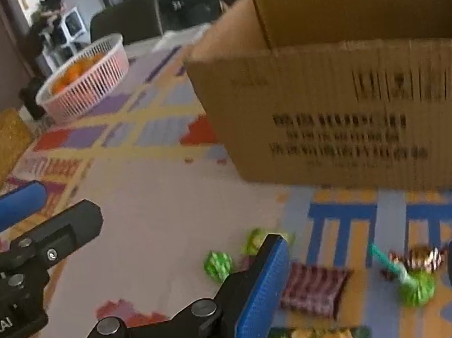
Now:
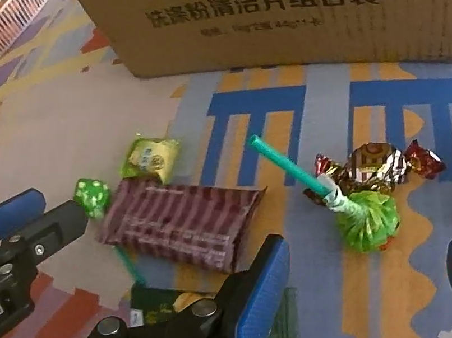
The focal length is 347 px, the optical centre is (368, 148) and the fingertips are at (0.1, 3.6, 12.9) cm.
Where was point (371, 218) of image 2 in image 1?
[420, 287]
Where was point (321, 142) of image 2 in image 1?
[388, 242]
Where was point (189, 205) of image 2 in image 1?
[302, 276]
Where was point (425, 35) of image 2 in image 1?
out of view
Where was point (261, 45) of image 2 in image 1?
[348, 175]
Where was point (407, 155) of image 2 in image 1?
[442, 252]
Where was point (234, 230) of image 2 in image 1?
[334, 292]
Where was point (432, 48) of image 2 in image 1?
out of view
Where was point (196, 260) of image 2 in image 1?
[309, 311]
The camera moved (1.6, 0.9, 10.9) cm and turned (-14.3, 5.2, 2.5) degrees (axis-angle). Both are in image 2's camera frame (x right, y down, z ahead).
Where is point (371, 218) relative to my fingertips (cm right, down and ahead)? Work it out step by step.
Match in image 1: (420, 287)
Lens distortion: too large to triangulate
Depth ≈ 12.9 cm
Right of the camera = (x − centre x) × depth ÷ focal length = (371 − 368) × 12.9 ÷ 347 = 0.1 cm
Down from the camera = (y − centre y) × depth ÷ focal length = (218 − 148) × 12.9 ÷ 347 = 2.6 cm
From the fingertips = (right, down, depth) − fingertips = (0.1, 2.6, 12.9) − (0.1, 3.6, 12.9) = (0.0, -1.0, 0.0) cm
Between the fingers? yes
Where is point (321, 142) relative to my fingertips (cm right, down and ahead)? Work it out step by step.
Match in image 1: (388, 242)
Lens distortion: small
With the camera's turn undone = (388, 242) rotated by (14.3, -5.2, -2.5) degrees = (358, 153)
Disparity in x = 358 − 321 = 37 px
Pixels from centre = 358 − 368 = -10 px
Depth = (focal length × move right − pixels from centre × move ahead) ÷ disparity = (347 × 1.6 − (-10) × 10.9) ÷ 37 = (555.2 − (-109)) ÷ 37 = 664.2 ÷ 37 = 18.0 cm
Right of the camera = (x − centre x) × depth ÷ focal length = (321 − 368) × 18.0 ÷ 347 = -2.4 cm
Down from the camera = (y − centre y) × depth ÷ focal length = (142 − 148) × 18.0 ÷ 347 = -0.3 cm
From the fingertips = (right, down, depth) − fingertips = (-2.4, -0.3, 18.0) − (0.1, 3.6, 12.9) = (-2.5, -3.9, 5.1) cm
Between the fingers? no
